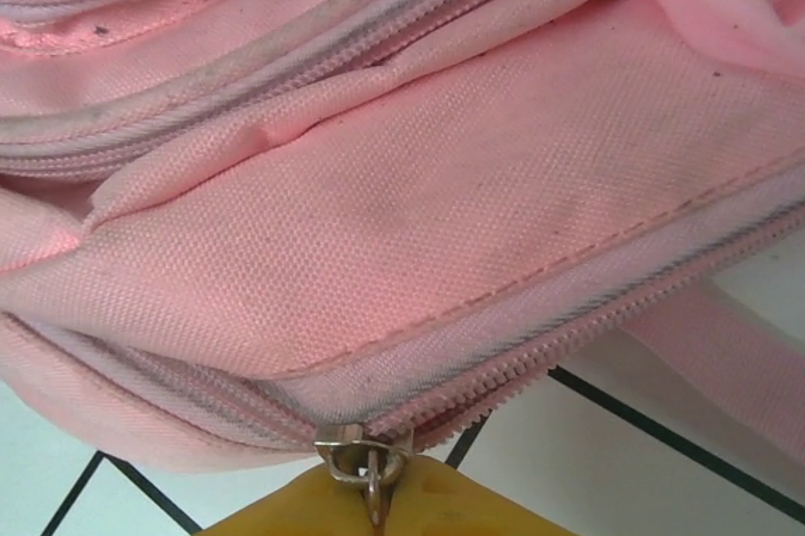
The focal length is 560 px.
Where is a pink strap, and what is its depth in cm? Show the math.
Position in the image: (741, 365)
Opposite edges: (717, 403), (769, 330)
Size in the image = √((769 - 717)² + (403 - 330)²) = 90 px
Actual size ≈ 2.3 cm
Depth = focal length · actual size / size in the image = 560 · 2.3 / 90 = 14.3 cm
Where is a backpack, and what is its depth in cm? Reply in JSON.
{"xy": [332, 98], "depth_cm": 10.5}
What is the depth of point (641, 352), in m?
0.152
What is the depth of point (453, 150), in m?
0.102
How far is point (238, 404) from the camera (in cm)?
10.0
